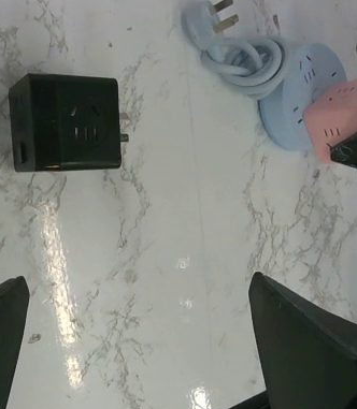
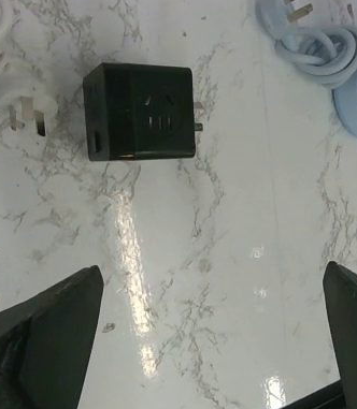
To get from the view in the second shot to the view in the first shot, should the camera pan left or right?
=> right
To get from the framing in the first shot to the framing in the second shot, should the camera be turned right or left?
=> left
